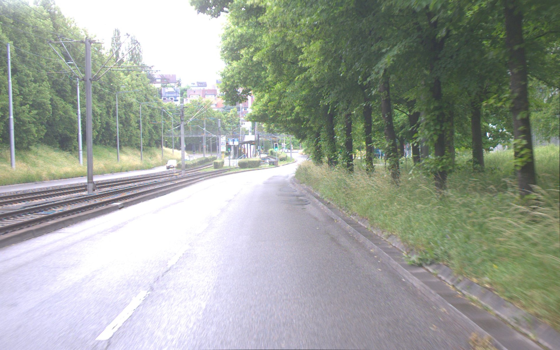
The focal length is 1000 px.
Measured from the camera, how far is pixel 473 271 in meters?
10.9

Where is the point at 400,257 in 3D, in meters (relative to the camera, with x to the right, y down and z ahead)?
(1.77, 1.23, 14.39)

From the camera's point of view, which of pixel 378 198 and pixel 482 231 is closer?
pixel 482 231

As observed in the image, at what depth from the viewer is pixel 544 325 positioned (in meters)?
7.83

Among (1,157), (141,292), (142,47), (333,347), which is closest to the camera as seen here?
(333,347)

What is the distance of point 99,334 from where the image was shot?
8.72 m

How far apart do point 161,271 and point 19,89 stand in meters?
69.6

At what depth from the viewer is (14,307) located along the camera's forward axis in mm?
10106

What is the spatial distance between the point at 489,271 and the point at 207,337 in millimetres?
3411

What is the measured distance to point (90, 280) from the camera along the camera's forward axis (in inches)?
492

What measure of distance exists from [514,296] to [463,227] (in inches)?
174

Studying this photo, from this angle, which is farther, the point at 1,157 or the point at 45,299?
the point at 1,157

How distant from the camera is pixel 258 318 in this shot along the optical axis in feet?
31.4

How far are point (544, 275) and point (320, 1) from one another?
36.8 feet

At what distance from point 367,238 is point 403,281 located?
22.4 ft

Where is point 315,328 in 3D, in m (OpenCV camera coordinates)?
(0.34, 1.40, 9.01)

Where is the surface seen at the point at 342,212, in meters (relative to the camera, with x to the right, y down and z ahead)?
(1.70, 1.07, 26.45)

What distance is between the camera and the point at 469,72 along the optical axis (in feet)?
60.2

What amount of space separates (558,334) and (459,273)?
13.1 feet

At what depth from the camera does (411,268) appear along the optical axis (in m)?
13.2

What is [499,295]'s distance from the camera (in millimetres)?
9580

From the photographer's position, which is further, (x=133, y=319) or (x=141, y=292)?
(x=141, y=292)

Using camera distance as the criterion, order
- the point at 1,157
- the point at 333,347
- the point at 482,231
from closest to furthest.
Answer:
the point at 333,347 < the point at 482,231 < the point at 1,157
